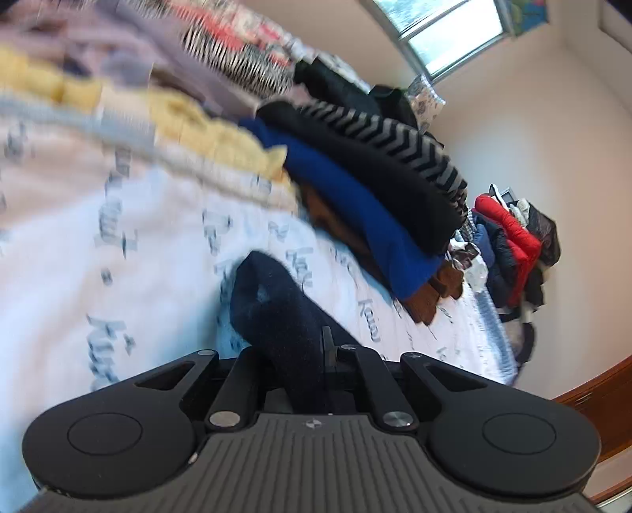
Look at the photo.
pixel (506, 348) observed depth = 820 mm
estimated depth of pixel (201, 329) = 147 mm
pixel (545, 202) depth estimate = 1799 mm
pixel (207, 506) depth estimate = 33 mm
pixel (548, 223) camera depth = 1484 mm
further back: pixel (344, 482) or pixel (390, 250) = pixel (390, 250)
